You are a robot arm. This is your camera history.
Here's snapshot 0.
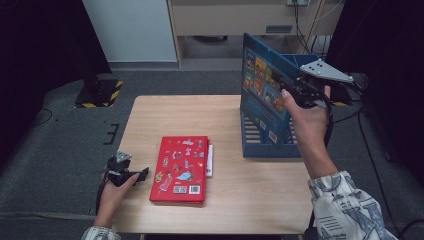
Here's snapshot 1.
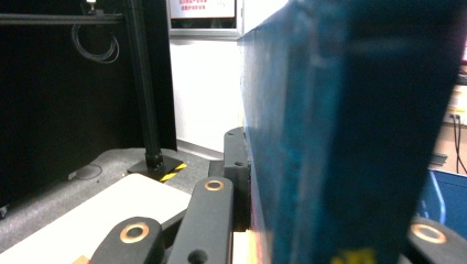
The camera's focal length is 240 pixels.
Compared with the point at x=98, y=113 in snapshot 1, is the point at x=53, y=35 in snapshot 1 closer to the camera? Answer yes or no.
Yes.
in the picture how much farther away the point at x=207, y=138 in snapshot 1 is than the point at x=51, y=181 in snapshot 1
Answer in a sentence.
The point at x=207, y=138 in snapshot 1 is more remote from the camera than the point at x=51, y=181 in snapshot 1 by 1.4 feet.
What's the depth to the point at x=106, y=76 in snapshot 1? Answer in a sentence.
In camera coordinates, the point at x=106, y=76 in snapshot 1 has a depth of 5.0 feet.
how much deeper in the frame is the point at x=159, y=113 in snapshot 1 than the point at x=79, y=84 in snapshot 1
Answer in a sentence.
The extra depth of the point at x=159, y=113 in snapshot 1 over the point at x=79, y=84 in snapshot 1 is 0.8 feet.
